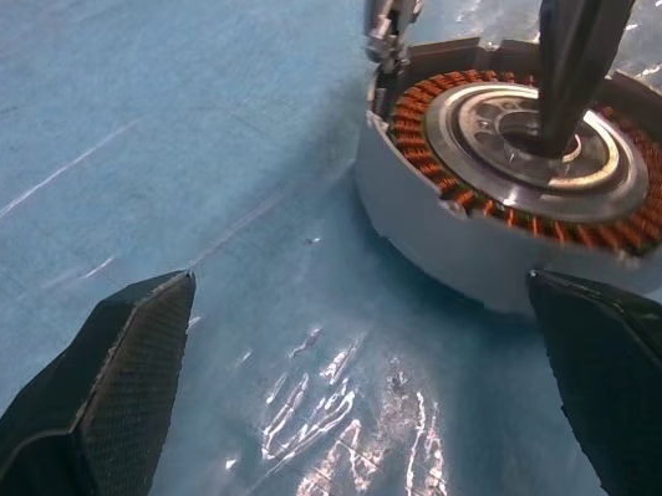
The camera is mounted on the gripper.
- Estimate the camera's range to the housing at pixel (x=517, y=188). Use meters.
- 0.121 m.
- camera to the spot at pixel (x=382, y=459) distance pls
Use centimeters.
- The depth is 11.3 cm.
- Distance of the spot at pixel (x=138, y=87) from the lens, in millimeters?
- It's about 174 mm away.
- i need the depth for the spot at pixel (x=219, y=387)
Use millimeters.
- It's roughly 119 mm from the lens.
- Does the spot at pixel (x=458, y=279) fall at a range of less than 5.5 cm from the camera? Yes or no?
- No
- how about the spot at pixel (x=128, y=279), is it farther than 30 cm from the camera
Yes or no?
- No
